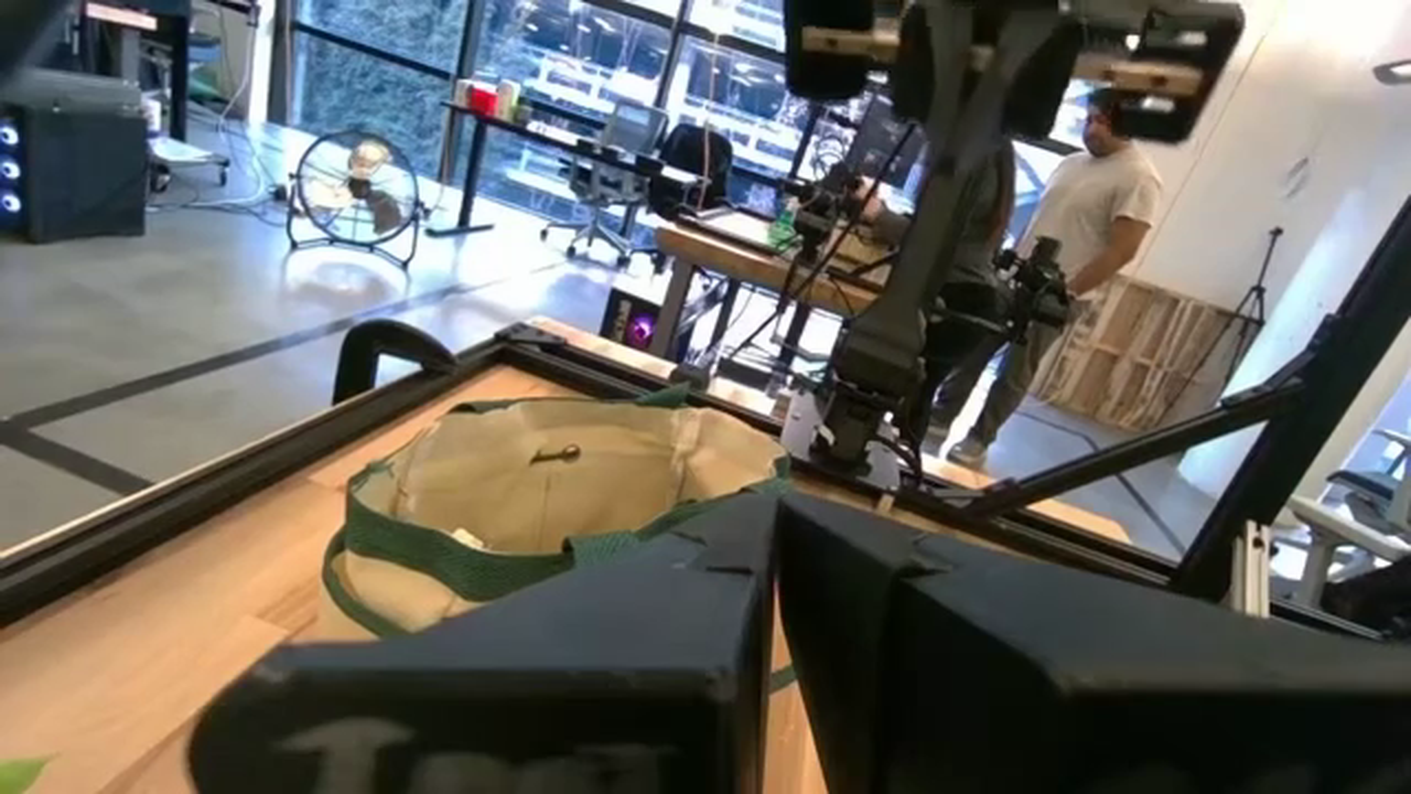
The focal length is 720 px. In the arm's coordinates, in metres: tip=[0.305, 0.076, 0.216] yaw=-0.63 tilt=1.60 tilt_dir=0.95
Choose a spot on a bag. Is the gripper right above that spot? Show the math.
Bag: pixel (532, 486)
Going straight down, the gripper lands: below the picture
Gap right in the picture ≈ -0.067 m
Gap up in the picture ≈ 0.226 m
Picture right, in the arm's axes = (cos(yaw), sin(yaw)) = (cos(-0.63), sin(-0.63)) = (0.808, -0.589)
Picture up, in the arm's axes = (-sin(yaw), cos(yaw)) = (0.589, 0.808)
Move = gap right · picture right + gap up · picture up = -0.067 · (0.808, -0.589) + 0.226 · (0.589, 0.808) = (0.079, 0.222) m
New position = tip + move = (0.305, 0.076) + (0.079, 0.222) = (0.384, 0.298) m
Length of the move = √(0.079² + 0.222²) = 0.236 m
Lined up (within 0.02 m)? 0.236 ≥ 0.02, so no
